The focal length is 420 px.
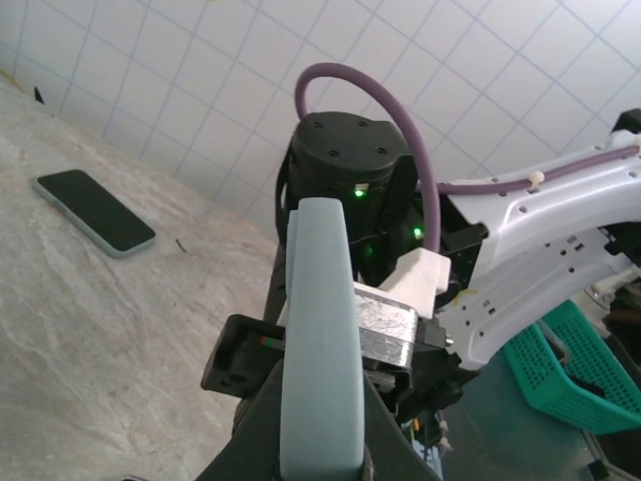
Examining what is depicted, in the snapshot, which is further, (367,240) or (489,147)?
(489,147)

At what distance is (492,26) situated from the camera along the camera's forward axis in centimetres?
60.4

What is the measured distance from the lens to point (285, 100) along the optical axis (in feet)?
2.20

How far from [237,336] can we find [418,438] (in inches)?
18.45

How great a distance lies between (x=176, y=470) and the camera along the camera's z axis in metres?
0.36

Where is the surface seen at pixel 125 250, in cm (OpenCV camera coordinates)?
(-23.4, 1.2, 49.8)

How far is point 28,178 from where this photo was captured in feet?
1.66

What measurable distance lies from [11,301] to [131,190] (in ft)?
0.82

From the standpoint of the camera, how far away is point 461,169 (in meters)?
0.72

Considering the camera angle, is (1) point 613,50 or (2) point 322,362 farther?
(1) point 613,50

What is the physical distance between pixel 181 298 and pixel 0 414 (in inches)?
8.46

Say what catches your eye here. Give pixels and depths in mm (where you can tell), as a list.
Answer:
- light blue phone case [317,331]: 68 mm
- pale-edged phone [94,212]: 512 mm
- green basket [569,363]

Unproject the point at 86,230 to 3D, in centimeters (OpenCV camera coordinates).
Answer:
(-27.9, -1.2, 49.1)

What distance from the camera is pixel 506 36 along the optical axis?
0.61 meters

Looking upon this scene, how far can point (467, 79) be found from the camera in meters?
0.64

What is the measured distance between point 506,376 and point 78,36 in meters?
0.95

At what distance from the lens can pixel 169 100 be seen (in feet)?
2.23

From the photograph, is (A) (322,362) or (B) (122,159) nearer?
(A) (322,362)
